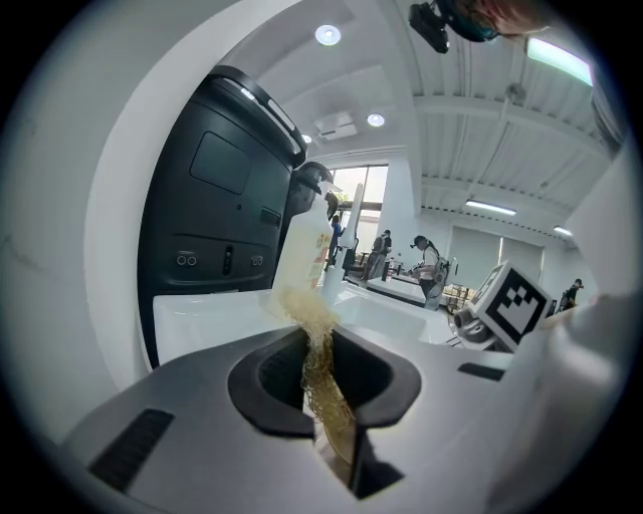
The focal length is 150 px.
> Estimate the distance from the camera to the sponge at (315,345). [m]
0.08
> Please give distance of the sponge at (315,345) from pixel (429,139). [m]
3.06
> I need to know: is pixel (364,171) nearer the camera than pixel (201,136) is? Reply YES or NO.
NO
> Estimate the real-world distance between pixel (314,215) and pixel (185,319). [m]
0.29
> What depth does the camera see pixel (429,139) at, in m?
1.75
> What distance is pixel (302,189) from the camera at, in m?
0.83
